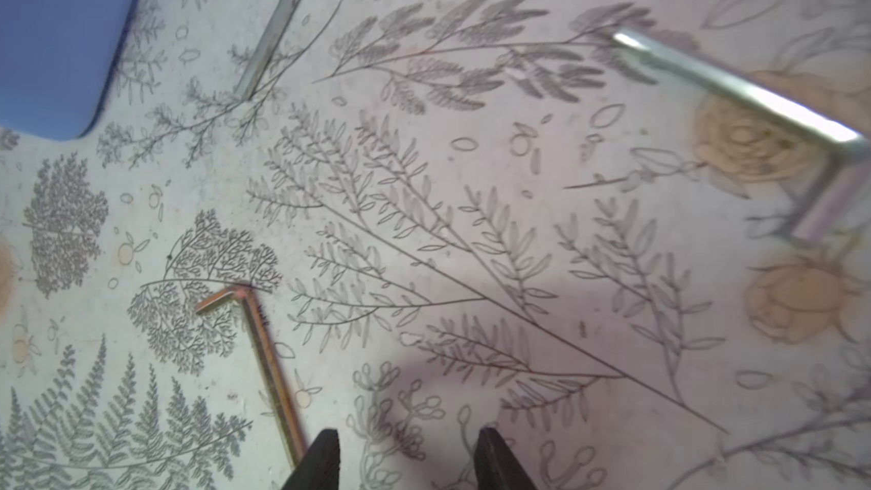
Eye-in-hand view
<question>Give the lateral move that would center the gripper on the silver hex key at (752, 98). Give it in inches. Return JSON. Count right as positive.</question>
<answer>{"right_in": 3.4}</answer>
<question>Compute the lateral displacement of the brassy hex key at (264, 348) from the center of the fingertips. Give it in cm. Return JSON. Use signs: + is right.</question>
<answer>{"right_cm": -4.9}</answer>
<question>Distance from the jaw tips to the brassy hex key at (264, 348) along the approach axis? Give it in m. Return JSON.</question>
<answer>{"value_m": 0.033}</answer>
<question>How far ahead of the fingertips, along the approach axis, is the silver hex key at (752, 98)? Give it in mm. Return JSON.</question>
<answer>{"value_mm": 29}</answer>
